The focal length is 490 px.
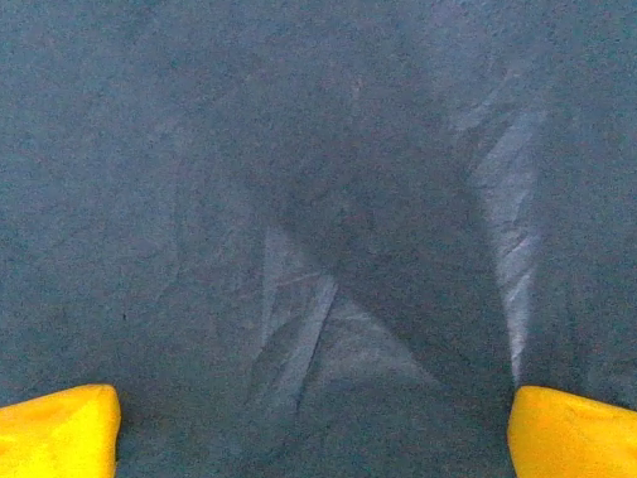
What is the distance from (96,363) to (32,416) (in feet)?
0.04

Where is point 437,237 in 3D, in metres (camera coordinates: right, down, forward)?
(0.019, 0.000, 0.079)

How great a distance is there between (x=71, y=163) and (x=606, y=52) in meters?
0.09

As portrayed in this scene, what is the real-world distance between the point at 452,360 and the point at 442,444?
0.046 feet

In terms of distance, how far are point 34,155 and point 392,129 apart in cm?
6.3

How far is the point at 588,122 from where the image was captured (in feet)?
0.25

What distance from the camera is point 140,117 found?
0.08 metres

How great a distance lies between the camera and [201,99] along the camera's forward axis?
8.3 centimetres

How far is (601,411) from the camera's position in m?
0.07

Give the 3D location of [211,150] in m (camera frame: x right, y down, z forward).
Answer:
(-0.018, -0.015, 0.083)

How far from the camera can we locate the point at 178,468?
86mm

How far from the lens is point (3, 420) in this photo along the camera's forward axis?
76 millimetres

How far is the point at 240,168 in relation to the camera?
0.270ft

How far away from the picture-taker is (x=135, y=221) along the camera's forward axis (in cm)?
8.5

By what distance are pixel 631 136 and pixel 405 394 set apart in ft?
0.18

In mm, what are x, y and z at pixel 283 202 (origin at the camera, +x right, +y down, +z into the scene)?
(-6, -6, 82)

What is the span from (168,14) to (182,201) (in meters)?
0.03

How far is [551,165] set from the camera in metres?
0.08
